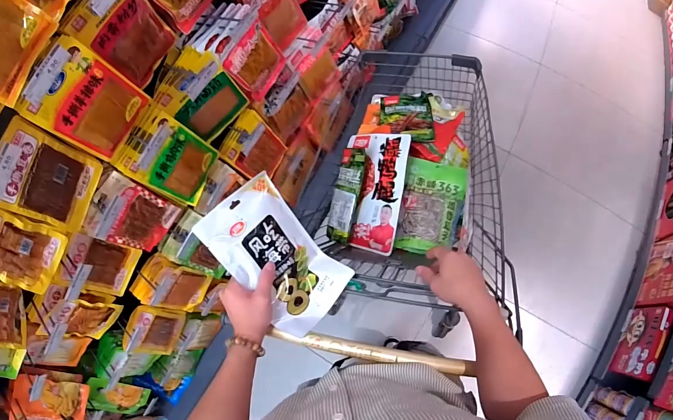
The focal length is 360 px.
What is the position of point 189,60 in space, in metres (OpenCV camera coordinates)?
(-0.357, -0.371, 0.775)

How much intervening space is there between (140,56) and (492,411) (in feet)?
3.073

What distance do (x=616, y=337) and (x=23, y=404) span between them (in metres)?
2.258

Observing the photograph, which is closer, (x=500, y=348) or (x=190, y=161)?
(x=500, y=348)

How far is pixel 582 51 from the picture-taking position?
1.600 meters

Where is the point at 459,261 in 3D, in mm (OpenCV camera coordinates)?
(197, 82, 548)

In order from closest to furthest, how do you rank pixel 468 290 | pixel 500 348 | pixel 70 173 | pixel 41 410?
pixel 500 348
pixel 468 290
pixel 70 173
pixel 41 410

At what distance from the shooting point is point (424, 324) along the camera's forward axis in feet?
4.596

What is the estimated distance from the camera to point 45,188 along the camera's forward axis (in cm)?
54.7

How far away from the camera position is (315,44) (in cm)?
106.0

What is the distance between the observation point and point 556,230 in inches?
51.60

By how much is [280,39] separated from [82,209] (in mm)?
740

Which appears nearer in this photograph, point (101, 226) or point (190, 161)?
point (101, 226)

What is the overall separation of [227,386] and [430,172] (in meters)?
0.748

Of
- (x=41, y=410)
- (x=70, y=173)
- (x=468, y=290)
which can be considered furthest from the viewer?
(x=41, y=410)

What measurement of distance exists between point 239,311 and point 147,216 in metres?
0.492

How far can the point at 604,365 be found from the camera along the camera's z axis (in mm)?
1108

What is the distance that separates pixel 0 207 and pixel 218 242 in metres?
0.469

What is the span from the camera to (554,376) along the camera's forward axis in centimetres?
119.7

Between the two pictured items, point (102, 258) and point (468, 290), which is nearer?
point (468, 290)

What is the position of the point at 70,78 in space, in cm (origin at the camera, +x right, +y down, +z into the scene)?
(-48.4, -24.4, 49.3)

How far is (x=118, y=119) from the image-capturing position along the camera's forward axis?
0.629 meters

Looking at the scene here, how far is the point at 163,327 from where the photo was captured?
1.089 m
